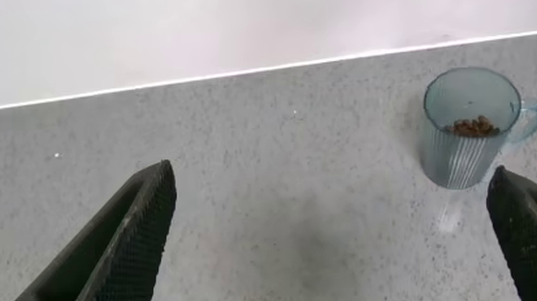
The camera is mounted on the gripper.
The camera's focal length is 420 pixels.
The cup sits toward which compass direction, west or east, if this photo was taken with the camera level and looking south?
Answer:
west
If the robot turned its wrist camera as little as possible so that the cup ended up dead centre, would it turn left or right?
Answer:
right
